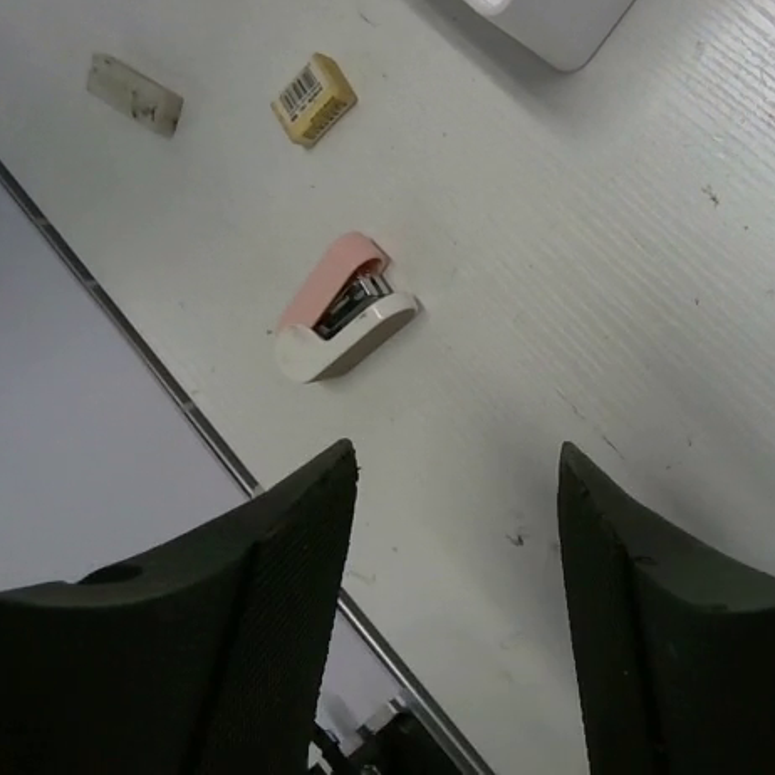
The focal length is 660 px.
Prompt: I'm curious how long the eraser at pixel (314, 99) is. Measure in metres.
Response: 0.035 metres.

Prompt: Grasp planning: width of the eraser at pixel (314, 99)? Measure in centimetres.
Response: 2.4 centimetres.

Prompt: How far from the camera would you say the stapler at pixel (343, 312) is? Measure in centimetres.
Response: 27.7 centimetres.

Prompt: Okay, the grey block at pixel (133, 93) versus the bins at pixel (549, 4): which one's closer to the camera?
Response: The bins.

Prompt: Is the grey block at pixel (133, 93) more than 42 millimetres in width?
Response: No.

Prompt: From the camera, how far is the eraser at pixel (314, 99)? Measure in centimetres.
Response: 27.5 centimetres.

